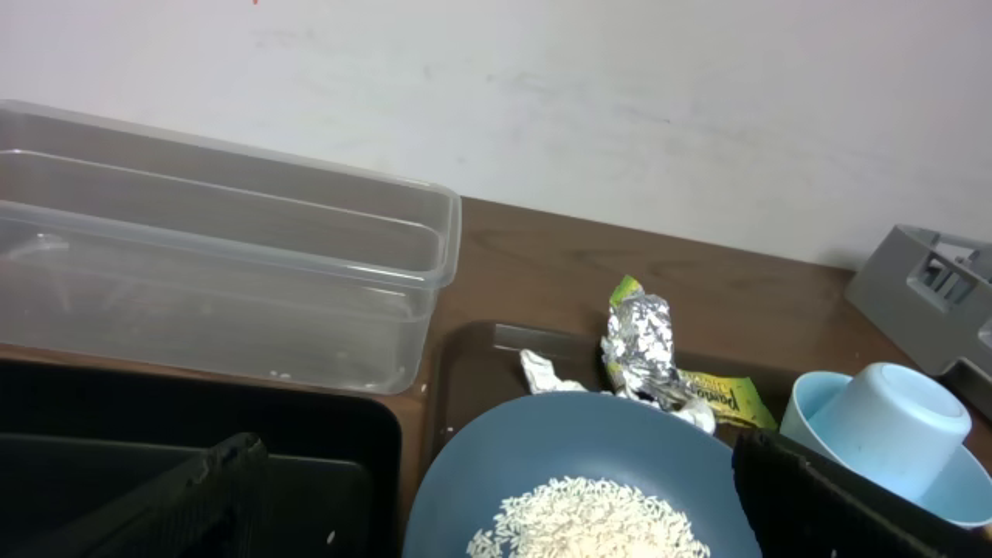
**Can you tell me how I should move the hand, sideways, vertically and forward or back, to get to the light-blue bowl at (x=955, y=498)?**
Right by 0.279 m, down by 0.182 m, forward by 0.146 m.

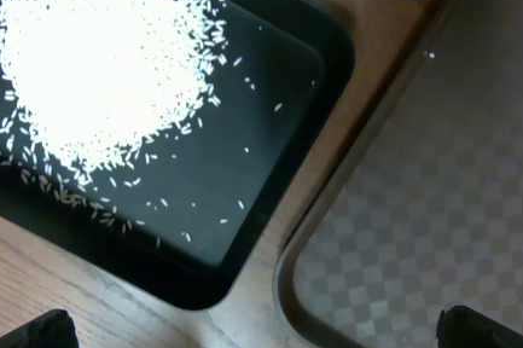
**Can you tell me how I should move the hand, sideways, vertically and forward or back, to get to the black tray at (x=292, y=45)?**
Right by 0.024 m, up by 0.046 m, forward by 0.192 m.

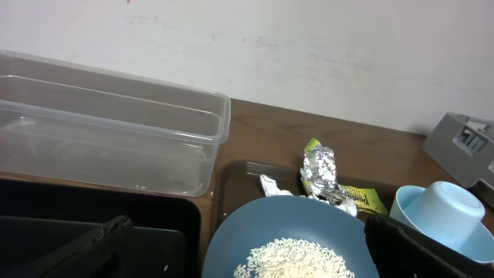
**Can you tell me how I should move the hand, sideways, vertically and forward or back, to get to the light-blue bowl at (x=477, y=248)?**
Right by 0.281 m, down by 0.182 m, forward by 0.146 m.

